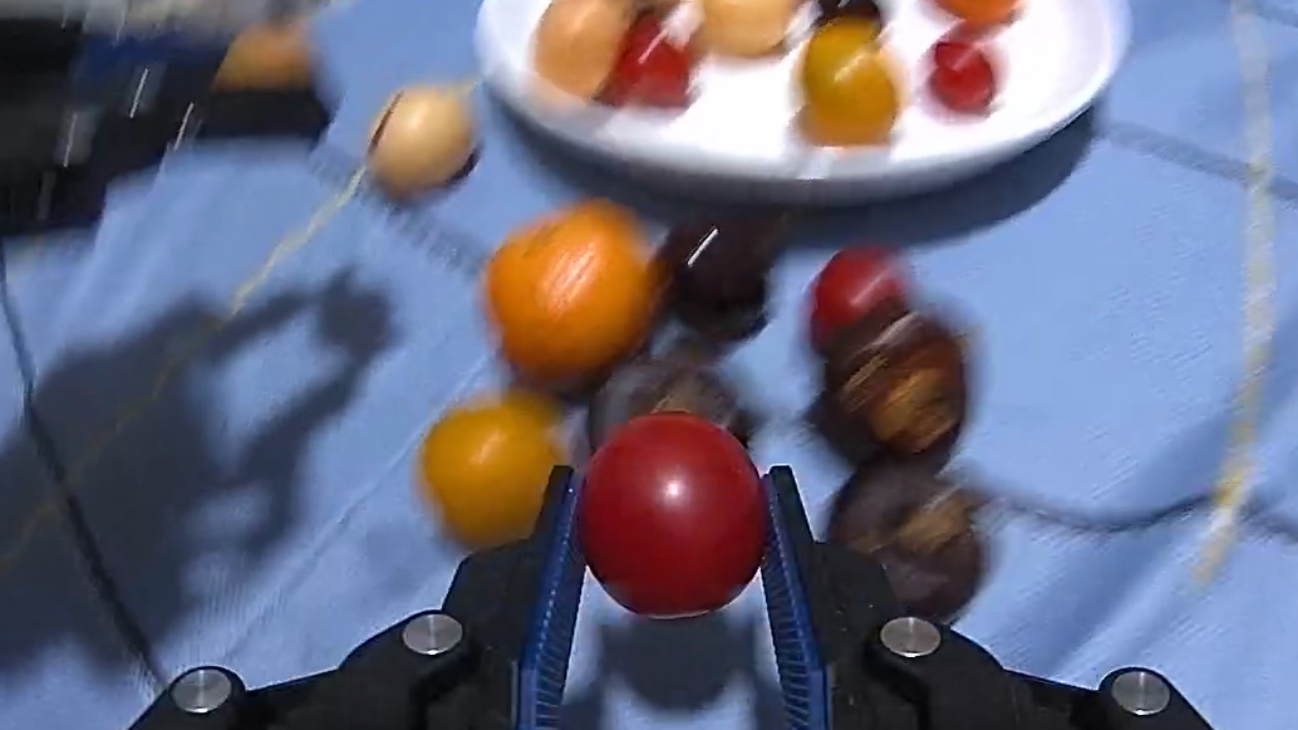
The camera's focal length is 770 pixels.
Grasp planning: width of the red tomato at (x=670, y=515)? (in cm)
2.9 centimetres
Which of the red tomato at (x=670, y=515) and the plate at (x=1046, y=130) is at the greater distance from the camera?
the plate
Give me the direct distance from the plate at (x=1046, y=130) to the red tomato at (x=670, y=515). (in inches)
6.8 inches
